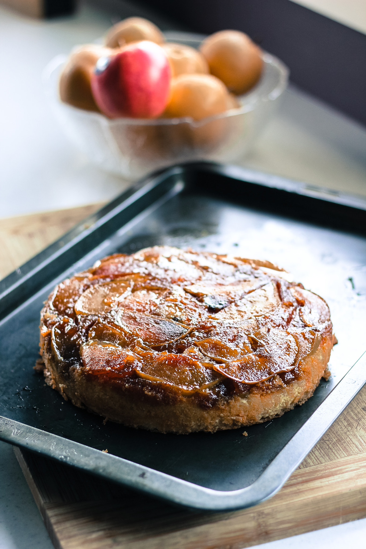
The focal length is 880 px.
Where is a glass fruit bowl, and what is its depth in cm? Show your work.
Pixel: (169, 134)
Edges: (68, 137), (273, 114)
Span in pixels = sqrt((273 - 68)^2 + (137 - 114)^2) = 206 px
Real span ≈ 21.2 cm
Distance = focal length * real span / span in pixels = 880 * 21.2 / 206 = 90.6 cm
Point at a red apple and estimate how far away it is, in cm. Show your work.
Pixel: (133, 82)
Edges: (98, 106), (167, 58)
Span in pixels = sqrt((167 - 98)^2 + (106 - 58)^2) = 84 px
Real span ≈ 8.1 cm
Distance = focal length * real span / span in pixels = 880 * 8.1 / 84 = 84.9 cm
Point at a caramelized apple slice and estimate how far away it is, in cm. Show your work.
Pixel: (117, 294)
Edges: (74, 306), (160, 284)
Span in pixels = sqrt((160 - 74)^2 + (306 - 284)^2) = 89 px
Real span ≈ 6.8 cm
Distance = focal length * real span / span in pixels = 880 * 6.8 / 89 = 67.2 cm
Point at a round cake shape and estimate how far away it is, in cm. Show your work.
Pixel: (185, 340)
Edges: (42, 336), (332, 345)
Span in pixels = sqrt((332 - 42)^2 + (345 - 336)^2) = 290 px
Real span ≈ 21.0 cm
Distance = focal length * real span / span in pixels = 880 * 21.0 / 290 = 63.7 cm
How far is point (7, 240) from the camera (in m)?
0.81
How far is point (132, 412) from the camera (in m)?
0.62
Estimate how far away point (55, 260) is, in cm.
73.3
